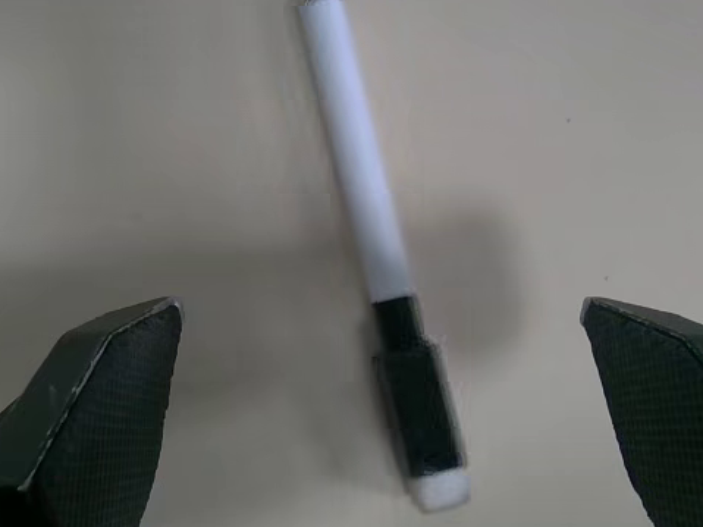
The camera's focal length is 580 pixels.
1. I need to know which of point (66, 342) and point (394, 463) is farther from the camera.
Between point (66, 342) and point (394, 463), the object deeper in the scene is point (394, 463).
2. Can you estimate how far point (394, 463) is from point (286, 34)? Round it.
Measured in 3D, the distance from point (286, 34) to point (394, 463) is 0.09 meters.
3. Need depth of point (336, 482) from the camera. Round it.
In camera coordinates, point (336, 482) has a depth of 0.11 meters.
